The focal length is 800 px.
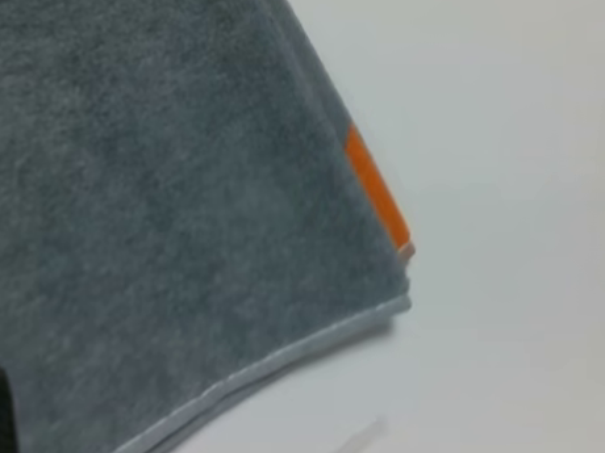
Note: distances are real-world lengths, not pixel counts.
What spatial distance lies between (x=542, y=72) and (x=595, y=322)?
0.331ft

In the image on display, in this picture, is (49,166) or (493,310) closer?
(49,166)

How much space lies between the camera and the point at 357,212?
10.64 inches

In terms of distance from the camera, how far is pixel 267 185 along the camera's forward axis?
0.875ft

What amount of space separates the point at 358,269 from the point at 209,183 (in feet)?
0.19

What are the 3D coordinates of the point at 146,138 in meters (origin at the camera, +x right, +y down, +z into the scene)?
(-0.050, -0.028, 0.255)

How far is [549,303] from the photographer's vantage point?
12.37 inches

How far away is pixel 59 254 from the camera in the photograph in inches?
9.84

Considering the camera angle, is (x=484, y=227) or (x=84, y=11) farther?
(x=484, y=227)

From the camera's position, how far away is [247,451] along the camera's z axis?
28.3cm

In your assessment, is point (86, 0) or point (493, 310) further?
point (493, 310)

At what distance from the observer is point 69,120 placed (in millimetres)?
248

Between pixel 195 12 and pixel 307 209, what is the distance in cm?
7.4

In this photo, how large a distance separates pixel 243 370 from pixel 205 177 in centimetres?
6.6

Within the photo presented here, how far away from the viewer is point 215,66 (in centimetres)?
25.9

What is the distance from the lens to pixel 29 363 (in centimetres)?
25.0

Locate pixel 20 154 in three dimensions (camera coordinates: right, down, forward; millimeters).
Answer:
(-86, -22, 244)

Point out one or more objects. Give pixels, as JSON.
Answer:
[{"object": "orange band", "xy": [378, 192]}]
